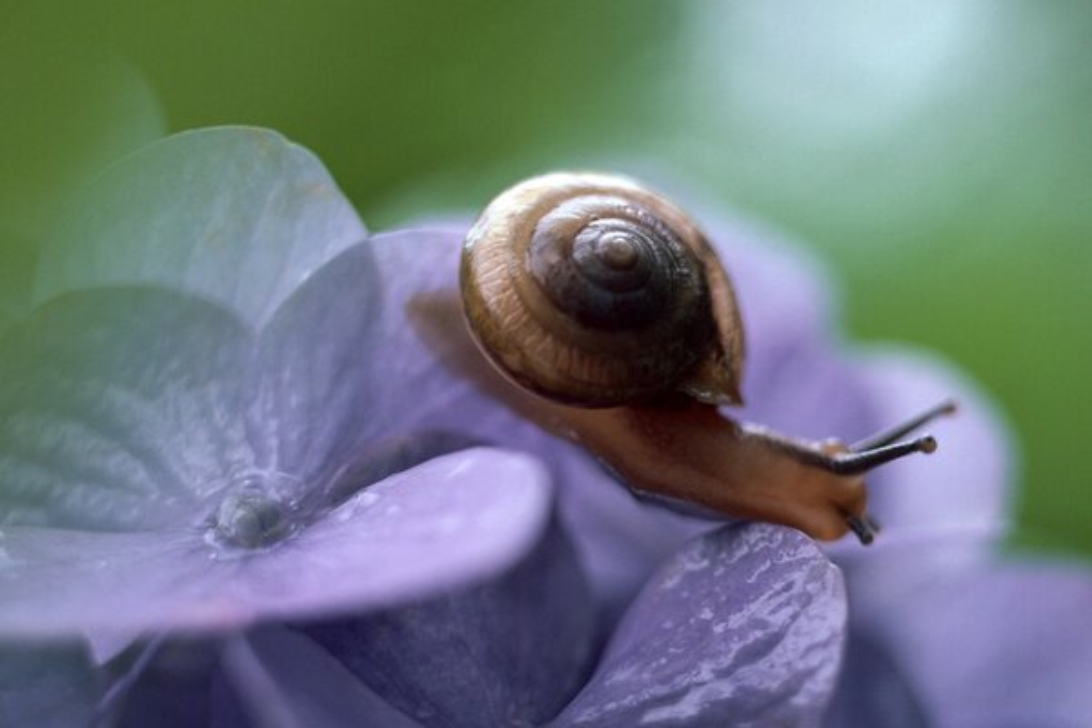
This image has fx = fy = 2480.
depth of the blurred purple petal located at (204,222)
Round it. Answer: 12 cm
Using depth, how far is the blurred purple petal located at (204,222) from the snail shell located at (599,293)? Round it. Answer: 2 cm
